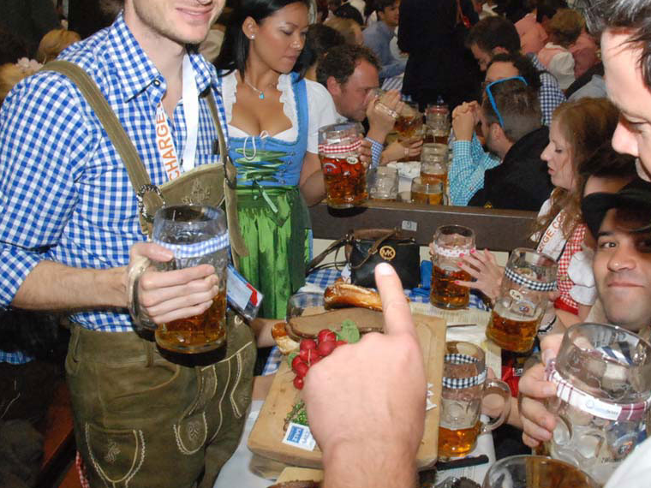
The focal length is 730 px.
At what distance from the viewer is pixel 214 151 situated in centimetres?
180

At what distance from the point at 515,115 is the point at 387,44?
3.67 m

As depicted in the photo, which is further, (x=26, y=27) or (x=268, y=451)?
(x=26, y=27)

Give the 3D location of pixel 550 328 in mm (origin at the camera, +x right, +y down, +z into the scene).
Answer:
(700, 262, 2240)

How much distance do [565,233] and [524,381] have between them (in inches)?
45.7

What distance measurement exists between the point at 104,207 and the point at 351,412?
0.90 m

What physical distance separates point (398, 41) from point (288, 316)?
475cm

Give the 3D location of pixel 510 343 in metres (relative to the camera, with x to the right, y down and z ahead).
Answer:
(0.52, 0.28, 2.01)

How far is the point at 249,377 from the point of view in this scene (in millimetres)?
1921

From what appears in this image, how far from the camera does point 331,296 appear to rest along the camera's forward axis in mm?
1970

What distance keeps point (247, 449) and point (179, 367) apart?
241mm

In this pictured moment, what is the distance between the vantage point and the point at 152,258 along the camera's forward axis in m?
1.38

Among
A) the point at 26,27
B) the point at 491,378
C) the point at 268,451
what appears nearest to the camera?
the point at 268,451

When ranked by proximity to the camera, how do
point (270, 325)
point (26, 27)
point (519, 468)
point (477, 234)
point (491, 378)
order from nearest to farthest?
point (519, 468) → point (491, 378) → point (270, 325) → point (477, 234) → point (26, 27)

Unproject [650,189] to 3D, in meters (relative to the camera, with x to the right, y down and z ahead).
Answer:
(0.88, -0.15, 1.90)

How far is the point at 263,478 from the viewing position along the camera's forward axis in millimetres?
1585

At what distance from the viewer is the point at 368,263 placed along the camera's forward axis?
96.1 inches

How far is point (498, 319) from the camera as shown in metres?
2.02

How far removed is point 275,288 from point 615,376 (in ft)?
4.77

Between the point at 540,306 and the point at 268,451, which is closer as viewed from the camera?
the point at 268,451

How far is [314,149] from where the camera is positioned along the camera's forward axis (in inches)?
113

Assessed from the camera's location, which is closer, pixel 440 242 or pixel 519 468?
pixel 519 468

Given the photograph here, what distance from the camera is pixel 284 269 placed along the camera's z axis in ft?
8.32
